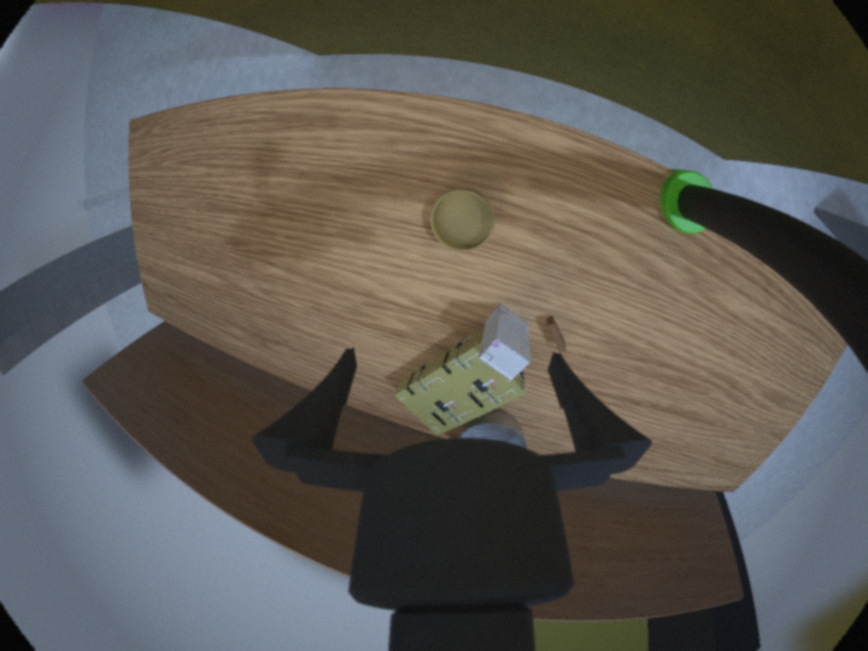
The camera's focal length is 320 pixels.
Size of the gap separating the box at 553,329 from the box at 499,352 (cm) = 2.9
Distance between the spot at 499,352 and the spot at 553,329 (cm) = 11.1
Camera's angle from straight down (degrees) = 31
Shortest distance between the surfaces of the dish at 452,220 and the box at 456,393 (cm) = 12.8
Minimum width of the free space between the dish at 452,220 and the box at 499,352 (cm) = 9.5
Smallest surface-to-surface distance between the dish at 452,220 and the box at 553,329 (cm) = 15.0
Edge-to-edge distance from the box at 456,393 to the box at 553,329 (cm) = 7.8
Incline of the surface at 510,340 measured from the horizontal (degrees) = 89
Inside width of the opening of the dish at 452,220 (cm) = 7.8
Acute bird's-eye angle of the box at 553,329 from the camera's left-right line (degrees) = 57
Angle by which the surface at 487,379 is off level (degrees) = 0
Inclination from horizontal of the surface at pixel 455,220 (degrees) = 0
